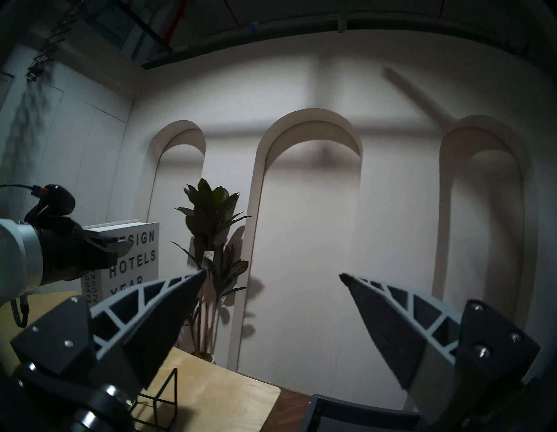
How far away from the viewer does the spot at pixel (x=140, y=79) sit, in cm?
222.0
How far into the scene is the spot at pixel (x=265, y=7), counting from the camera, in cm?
284.8
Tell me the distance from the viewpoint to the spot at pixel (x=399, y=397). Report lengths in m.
1.113
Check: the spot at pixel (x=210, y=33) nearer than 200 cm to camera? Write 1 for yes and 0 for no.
0
